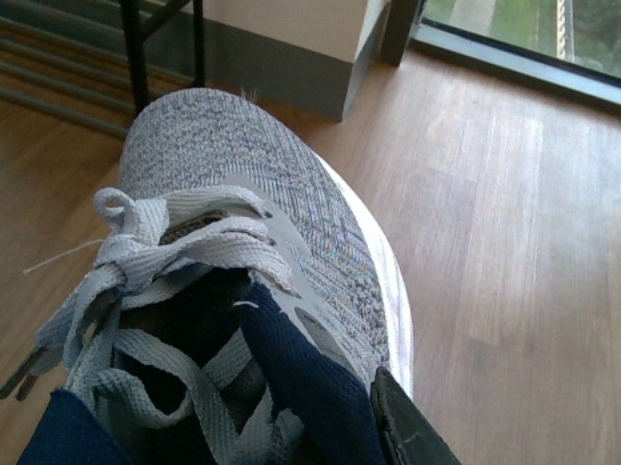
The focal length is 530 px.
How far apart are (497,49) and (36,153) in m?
1.032

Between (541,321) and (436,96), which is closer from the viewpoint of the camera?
(541,321)

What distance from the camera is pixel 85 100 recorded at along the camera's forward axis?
0.922 metres

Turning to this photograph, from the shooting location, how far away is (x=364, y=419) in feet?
0.236

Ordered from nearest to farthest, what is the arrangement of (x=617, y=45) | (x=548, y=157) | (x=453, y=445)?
(x=453, y=445), (x=548, y=157), (x=617, y=45)

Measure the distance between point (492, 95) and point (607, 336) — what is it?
0.632 metres

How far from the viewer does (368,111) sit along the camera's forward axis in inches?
40.64

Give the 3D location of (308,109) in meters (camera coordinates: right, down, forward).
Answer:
(-0.004, -0.232, 1.029)

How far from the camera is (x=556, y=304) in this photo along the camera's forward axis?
773mm

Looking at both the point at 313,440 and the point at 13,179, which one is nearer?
the point at 313,440

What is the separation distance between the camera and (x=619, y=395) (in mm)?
680

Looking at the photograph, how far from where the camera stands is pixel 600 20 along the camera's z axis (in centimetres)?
128.5

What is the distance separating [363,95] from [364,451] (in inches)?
41.44

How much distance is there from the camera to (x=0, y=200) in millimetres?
749

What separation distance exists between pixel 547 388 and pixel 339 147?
50.9 centimetres

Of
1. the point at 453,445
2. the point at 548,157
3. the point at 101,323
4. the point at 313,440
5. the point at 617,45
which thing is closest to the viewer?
the point at 313,440

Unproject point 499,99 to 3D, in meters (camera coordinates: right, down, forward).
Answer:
(0.417, -0.294, 1.182)

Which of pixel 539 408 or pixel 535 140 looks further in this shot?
pixel 535 140

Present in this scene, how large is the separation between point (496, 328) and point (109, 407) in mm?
687

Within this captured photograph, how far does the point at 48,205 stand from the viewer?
75.7cm

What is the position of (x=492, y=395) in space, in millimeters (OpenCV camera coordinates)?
(228, 204, 647)

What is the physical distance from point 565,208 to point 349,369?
3.170ft

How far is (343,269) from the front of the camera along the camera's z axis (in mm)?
148
